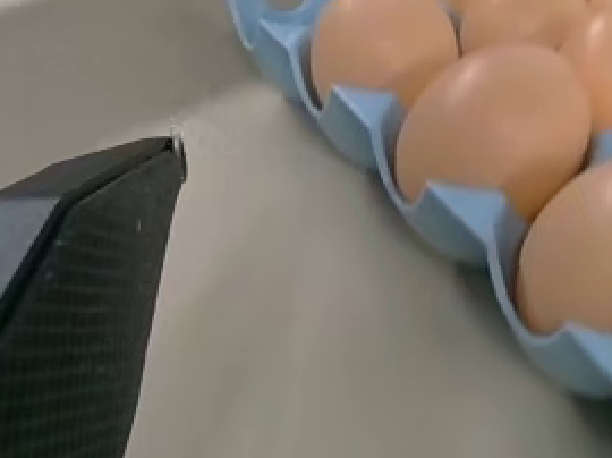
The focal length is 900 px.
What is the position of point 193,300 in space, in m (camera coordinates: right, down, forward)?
(-0.024, 0.015, 0.210)

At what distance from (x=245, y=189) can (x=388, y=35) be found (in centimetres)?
5.6

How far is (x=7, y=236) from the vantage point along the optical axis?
7.5cm

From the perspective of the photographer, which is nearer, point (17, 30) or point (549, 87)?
point (549, 87)

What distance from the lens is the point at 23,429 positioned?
0.230 feet

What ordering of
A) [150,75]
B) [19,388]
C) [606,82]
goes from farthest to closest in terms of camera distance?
[150,75] → [606,82] → [19,388]

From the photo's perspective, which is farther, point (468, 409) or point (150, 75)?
point (150, 75)

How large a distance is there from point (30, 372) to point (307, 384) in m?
0.122

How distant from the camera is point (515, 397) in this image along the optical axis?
0.616ft

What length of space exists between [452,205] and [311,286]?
4.5cm

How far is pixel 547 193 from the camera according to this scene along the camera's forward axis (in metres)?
0.196

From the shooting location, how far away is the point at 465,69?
0.205 meters

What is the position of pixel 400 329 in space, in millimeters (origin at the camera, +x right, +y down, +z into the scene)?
(21, 22, 204)

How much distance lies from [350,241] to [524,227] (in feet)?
0.177

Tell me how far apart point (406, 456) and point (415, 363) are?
2.6 centimetres

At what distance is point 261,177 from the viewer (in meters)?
0.253

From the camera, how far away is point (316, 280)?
0.713 feet

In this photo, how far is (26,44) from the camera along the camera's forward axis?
12.36 inches

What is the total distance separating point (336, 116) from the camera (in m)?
0.232

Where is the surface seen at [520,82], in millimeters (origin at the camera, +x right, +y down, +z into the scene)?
(49, -33, 199)

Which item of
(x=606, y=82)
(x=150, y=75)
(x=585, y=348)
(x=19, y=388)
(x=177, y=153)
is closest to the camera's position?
(x=19, y=388)

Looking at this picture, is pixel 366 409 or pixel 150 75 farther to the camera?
pixel 150 75
